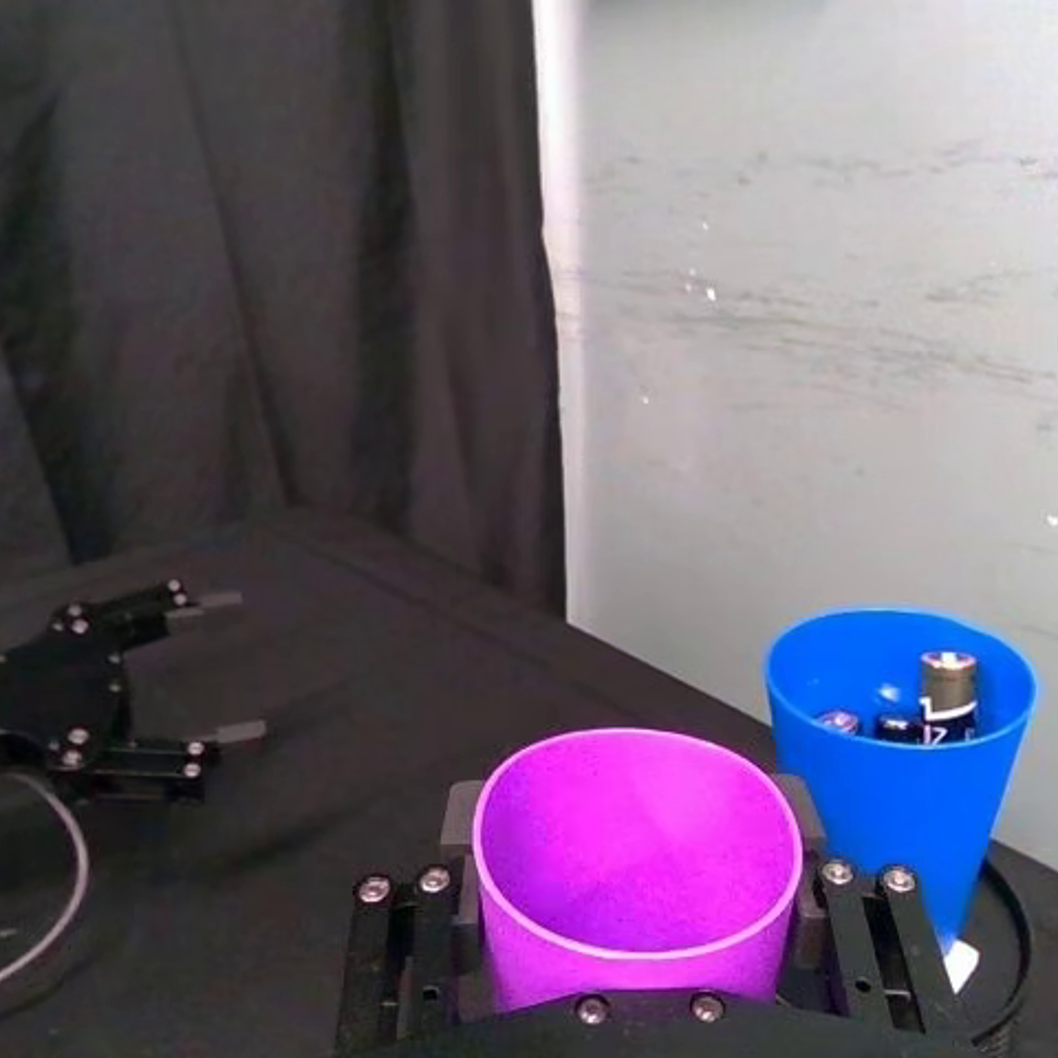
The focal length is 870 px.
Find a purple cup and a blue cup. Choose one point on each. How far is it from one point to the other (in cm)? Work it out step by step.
Purple cup: at (640, 854), depth: about 16.5 cm
Blue cup: at (913, 805), depth: about 19.2 cm
Difference in the image plane: about 6.3 cm
Depth difference = 19.2 - 16.5 = 2.7 cm
Total distance = sqrt(difference in the image plane^2 + depth difference^2) = sqrt(6.3^2 + 2.7^2) = 6.9 cm
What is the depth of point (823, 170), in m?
0.676
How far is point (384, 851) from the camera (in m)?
0.417
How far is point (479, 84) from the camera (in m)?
0.807
